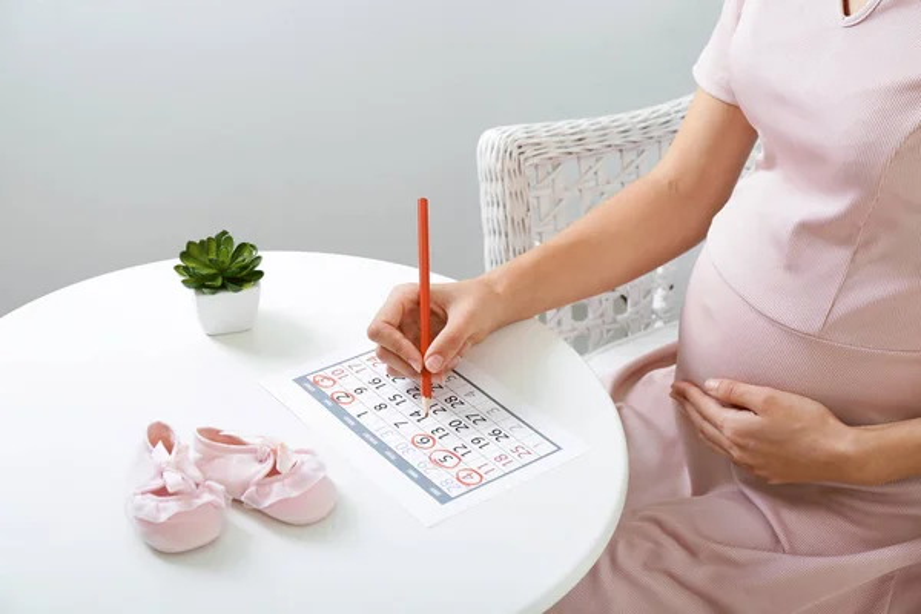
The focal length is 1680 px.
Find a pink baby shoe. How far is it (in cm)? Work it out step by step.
Location: (267, 475)
Edge pixels: (195, 442), (333, 505)
Size in pixels = √((333 - 195)² + (505 - 442)²) = 152 px
Actual size ≈ 11.4 cm
Distance from the camera = focal length × actual size / size in pixels = 1680 × 11.4 / 152 = 126.0 cm
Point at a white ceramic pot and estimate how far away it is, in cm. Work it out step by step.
Location: (227, 310)
Edge pixels: (198, 316), (258, 303)
Size in pixels = √((258 - 198)² + (316 - 303)²) = 61 px
Actual size ≈ 5.3 cm
Distance from the camera = focal length × actual size / size in pixels = 1680 × 5.3 / 61 = 146.0 cm
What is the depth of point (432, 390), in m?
1.409
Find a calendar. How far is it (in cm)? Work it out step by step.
Location: (429, 444)
Edge pixels: (263, 382), (579, 453)
Size in pixels = √((579 - 263)² + (453 - 382)²) = 324 px
Actual size ≈ 26.0 cm
Distance from the camera = focal length × actual size / size in pixels = 1680 × 26.0 / 324 = 134.8 cm
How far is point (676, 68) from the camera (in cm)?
246.9
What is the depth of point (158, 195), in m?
2.314
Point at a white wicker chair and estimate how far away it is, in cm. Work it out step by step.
Location: (567, 192)
Edge pixels: (548, 125), (634, 355)
Size in pixels = √((634 - 548)² + (355 - 125)²) = 246 px
Actual size ≈ 27.3 cm
Distance from the camera = focal length × actual size / size in pixels = 1680 × 27.3 / 246 = 186.4 cm
